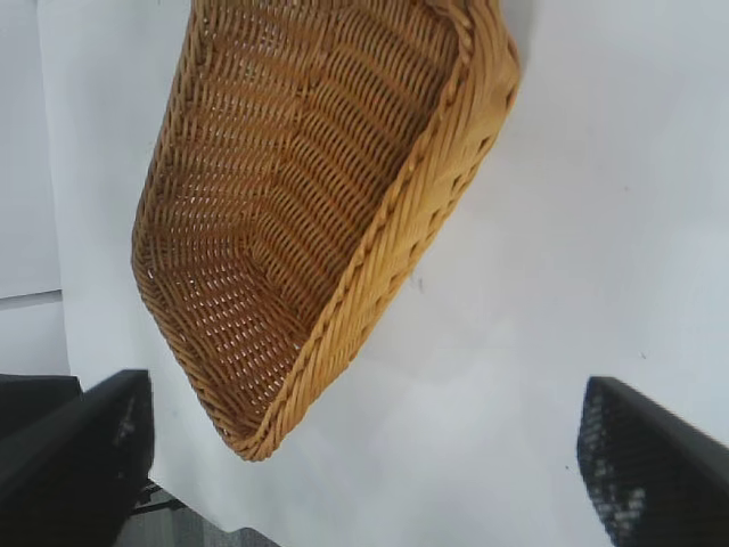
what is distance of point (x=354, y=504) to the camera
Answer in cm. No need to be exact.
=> 39
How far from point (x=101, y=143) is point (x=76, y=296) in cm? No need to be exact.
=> 20
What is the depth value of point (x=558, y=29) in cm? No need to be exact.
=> 26
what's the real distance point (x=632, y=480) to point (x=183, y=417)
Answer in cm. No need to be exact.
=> 51
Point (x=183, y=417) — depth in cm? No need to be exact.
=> 55
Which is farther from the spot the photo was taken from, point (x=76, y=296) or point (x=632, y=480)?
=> point (x=76, y=296)
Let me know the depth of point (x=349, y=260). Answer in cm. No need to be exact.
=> 36
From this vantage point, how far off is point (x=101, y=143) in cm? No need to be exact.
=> 61
